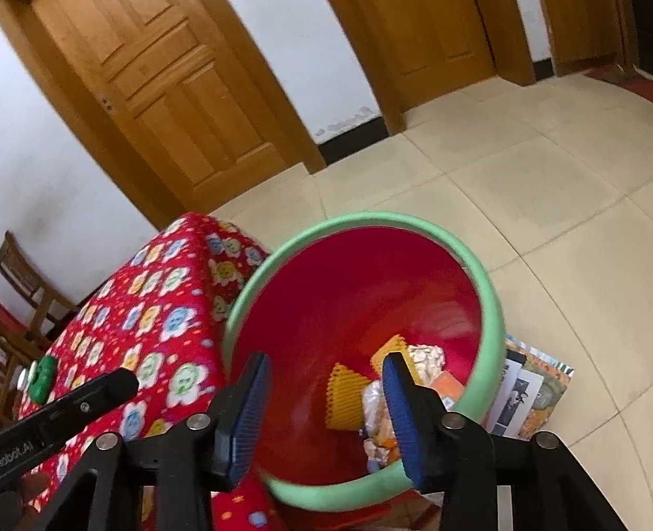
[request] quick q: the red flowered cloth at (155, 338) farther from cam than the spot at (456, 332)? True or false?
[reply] False
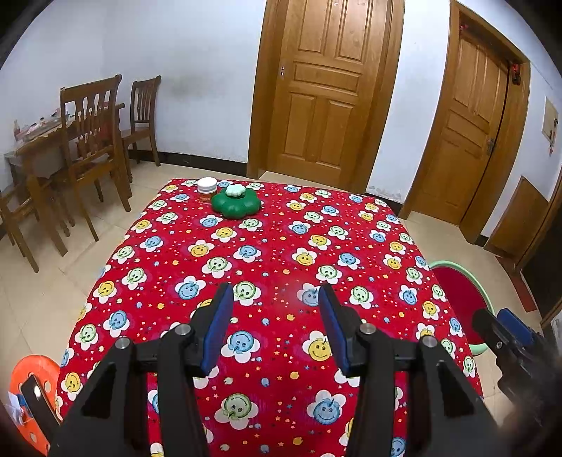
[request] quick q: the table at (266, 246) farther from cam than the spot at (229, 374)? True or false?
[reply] True
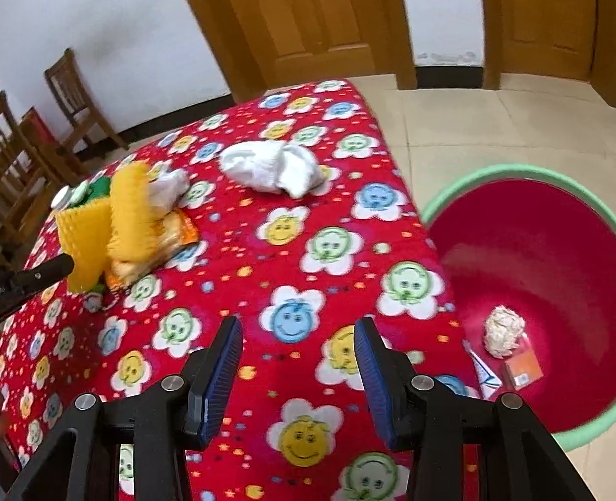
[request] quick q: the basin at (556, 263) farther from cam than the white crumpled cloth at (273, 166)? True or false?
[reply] True
